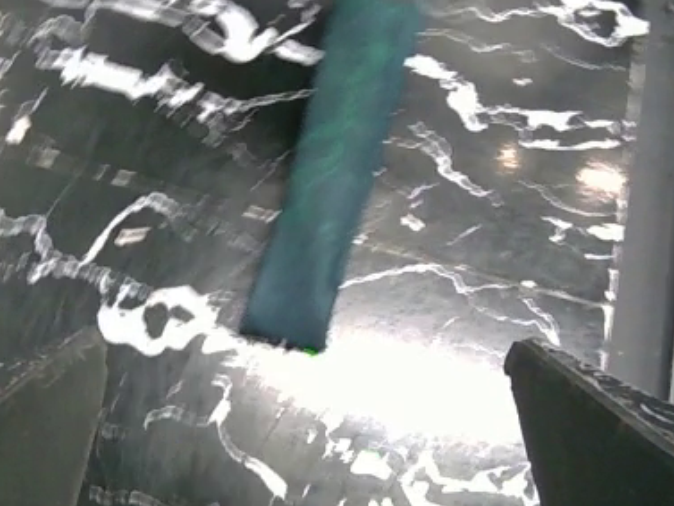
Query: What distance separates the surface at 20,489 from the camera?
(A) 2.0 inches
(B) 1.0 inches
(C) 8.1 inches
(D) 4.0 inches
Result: (D)
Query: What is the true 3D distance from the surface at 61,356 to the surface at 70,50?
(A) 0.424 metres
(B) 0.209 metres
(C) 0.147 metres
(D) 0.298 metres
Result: (B)
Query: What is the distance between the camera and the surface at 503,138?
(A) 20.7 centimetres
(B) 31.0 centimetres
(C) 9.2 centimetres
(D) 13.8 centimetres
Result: (B)
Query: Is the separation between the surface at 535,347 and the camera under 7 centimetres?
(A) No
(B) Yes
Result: (A)
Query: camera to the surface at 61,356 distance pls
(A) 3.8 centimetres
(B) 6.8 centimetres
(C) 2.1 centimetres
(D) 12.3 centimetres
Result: (D)
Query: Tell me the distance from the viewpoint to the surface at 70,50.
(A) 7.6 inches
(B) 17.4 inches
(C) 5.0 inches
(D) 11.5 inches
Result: (D)
